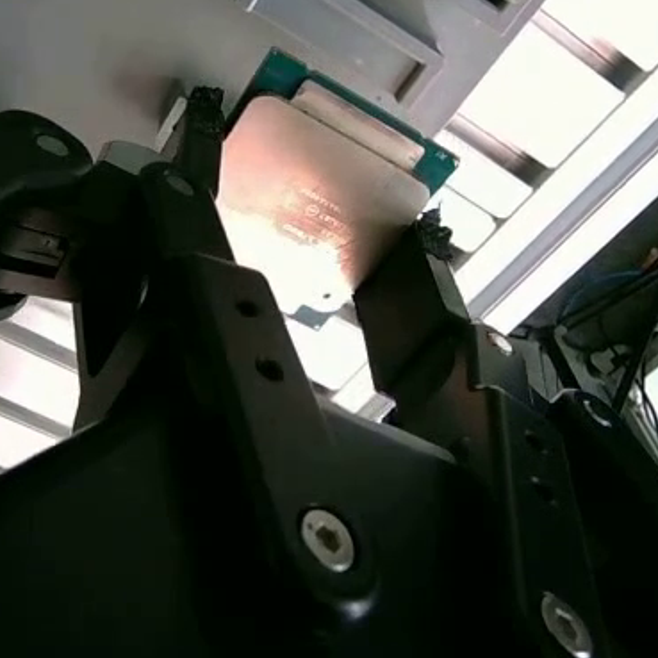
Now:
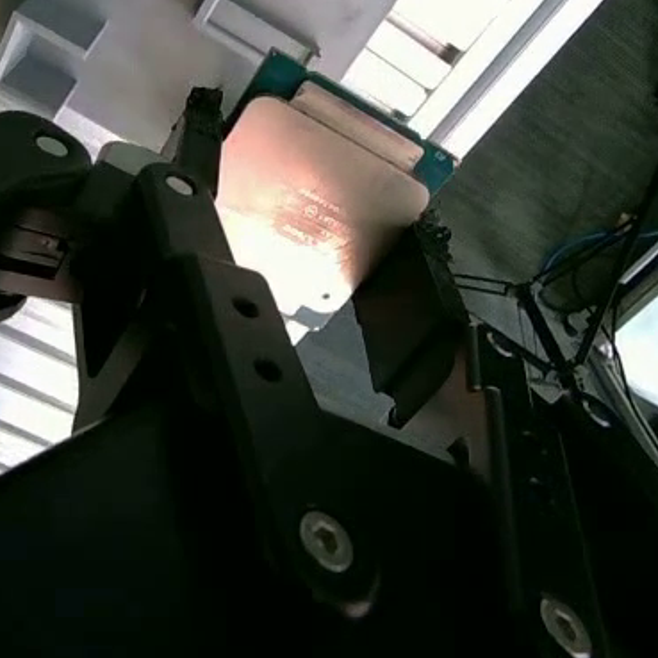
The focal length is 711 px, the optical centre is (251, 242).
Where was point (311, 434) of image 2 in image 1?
on the gripper
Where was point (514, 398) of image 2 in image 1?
on the gripper
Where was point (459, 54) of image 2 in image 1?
[544, 172]
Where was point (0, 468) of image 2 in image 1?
out of view
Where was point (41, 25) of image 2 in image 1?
out of view
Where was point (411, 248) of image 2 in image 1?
on the gripper
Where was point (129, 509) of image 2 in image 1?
on the gripper
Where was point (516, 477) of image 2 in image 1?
on the gripper
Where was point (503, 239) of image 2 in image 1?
hidden
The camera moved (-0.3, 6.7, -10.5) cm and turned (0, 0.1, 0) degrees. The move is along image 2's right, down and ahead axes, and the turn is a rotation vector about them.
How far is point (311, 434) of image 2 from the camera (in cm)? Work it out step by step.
Match in image 1: it moves with the camera, so can't triangulate
Estimated depth ≈ 7.3 cm
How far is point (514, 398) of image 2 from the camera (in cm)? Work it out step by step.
Match in image 1: it moves with the camera, so can't triangulate
Estimated depth ≈ 10.1 cm
